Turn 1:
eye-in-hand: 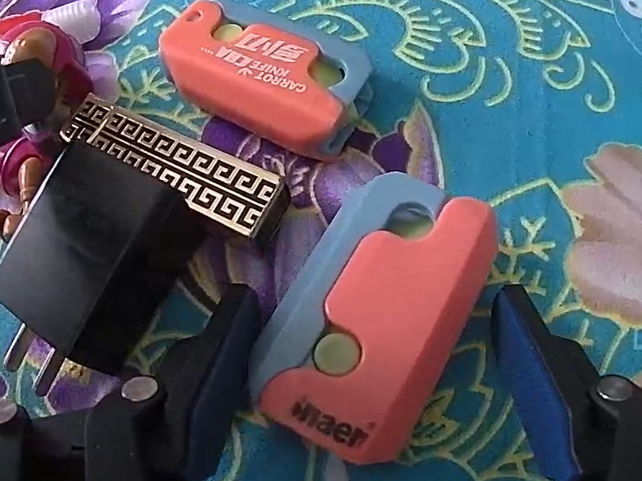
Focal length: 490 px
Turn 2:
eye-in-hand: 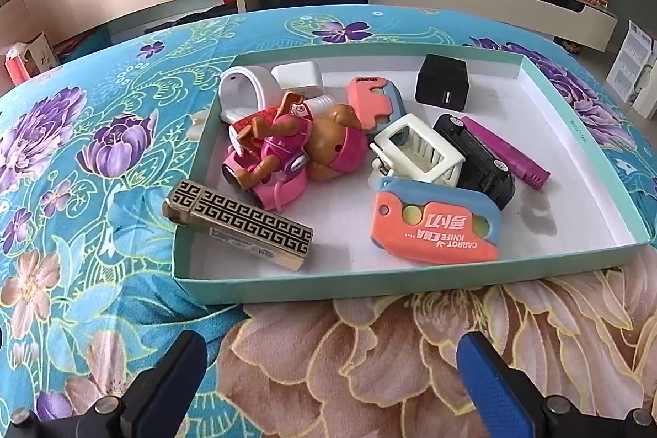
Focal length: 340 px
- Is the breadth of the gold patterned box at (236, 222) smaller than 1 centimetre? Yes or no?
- No.
